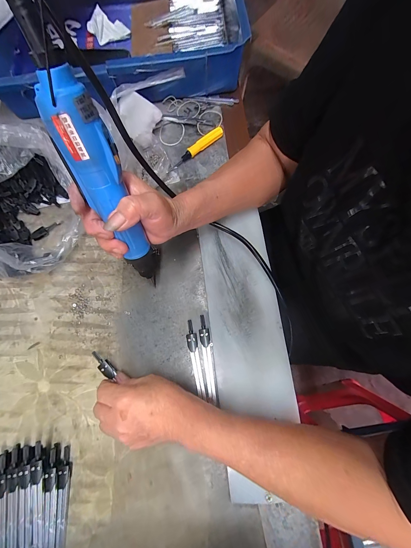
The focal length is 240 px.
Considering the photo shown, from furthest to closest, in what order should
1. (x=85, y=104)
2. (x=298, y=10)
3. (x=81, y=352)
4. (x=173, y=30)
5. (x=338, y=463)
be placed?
(x=298, y=10), (x=173, y=30), (x=81, y=352), (x=338, y=463), (x=85, y=104)

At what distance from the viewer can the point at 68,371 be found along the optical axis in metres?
0.32

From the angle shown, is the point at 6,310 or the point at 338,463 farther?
the point at 6,310

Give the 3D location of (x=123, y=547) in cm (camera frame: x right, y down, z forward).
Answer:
(-9.2, 30.7, 26.9)

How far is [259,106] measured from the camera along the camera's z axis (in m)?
1.08

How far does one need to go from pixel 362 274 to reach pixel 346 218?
0.05 meters

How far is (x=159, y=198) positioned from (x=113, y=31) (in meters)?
0.45

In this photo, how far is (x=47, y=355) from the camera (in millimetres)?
323

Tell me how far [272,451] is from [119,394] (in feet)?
0.51

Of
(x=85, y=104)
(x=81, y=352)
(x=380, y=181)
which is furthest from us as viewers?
(x=81, y=352)

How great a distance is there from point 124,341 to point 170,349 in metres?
0.07

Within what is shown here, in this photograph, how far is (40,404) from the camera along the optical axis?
30.7 centimetres

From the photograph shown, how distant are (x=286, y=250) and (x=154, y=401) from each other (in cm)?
26.6

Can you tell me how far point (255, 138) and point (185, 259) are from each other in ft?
0.63

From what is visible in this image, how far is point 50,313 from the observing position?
0.34 meters

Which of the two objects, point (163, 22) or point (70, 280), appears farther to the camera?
point (163, 22)

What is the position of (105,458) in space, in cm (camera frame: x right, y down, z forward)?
(-12.3, 22.5, 29.1)

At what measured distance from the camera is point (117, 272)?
352mm

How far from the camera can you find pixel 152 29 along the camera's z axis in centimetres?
44.0

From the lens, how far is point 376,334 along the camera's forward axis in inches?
9.12

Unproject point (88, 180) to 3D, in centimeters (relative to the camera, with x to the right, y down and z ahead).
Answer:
(-9.5, -7.6, 19.1)

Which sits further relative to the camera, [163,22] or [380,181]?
[163,22]

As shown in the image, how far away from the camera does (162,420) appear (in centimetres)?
24.1
